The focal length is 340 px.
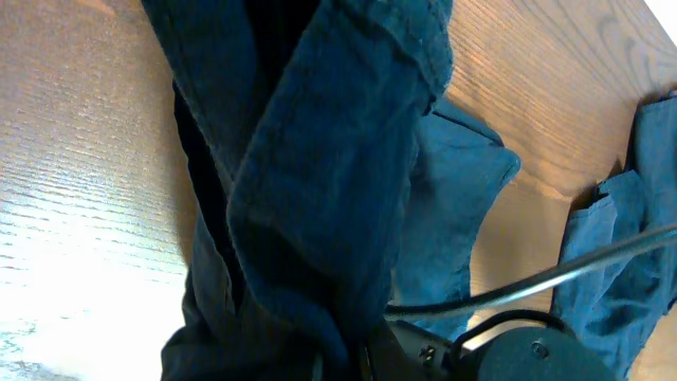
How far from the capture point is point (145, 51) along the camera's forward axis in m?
0.221

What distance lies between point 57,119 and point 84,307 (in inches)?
4.87

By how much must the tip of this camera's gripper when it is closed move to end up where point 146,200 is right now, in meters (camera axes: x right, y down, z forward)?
(-0.133, -0.027, 0.141)

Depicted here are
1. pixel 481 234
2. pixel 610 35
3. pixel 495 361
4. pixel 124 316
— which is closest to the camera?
pixel 495 361

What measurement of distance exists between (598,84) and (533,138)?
0.547 ft

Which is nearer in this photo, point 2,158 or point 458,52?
point 2,158

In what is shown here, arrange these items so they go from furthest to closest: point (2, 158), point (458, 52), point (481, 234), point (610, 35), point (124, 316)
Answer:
1. point (610, 35)
2. point (481, 234)
3. point (458, 52)
4. point (124, 316)
5. point (2, 158)

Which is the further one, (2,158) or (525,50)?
(525,50)

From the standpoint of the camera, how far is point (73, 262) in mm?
221

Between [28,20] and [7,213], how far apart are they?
11.1cm

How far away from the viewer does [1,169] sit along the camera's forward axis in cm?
19.7

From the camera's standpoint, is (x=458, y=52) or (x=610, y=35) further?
(x=610, y=35)

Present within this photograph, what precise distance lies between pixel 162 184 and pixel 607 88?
0.619m

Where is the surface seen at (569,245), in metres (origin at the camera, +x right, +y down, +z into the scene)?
(0.345, 0.081, 0.514)

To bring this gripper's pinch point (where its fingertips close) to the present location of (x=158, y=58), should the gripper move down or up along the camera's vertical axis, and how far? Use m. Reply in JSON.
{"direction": "up", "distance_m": 0.121}

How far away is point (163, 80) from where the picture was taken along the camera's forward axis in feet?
0.752

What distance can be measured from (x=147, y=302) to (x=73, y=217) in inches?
3.02

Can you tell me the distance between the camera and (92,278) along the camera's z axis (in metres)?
0.228

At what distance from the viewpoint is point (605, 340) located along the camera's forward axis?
1.887ft

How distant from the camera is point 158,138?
9.19 inches

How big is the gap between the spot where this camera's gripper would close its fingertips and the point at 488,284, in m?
0.411

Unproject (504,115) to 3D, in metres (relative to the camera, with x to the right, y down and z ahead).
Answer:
(0.194, -0.090, 0.407)

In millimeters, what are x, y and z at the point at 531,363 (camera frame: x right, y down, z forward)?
(75, 68, 135)

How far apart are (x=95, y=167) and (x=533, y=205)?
0.493m

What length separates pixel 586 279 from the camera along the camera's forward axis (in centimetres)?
52.8

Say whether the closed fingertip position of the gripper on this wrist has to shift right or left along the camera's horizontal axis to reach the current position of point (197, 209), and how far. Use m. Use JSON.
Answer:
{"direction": "left", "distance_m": 0.104}

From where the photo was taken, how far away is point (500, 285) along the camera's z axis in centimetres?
46.2
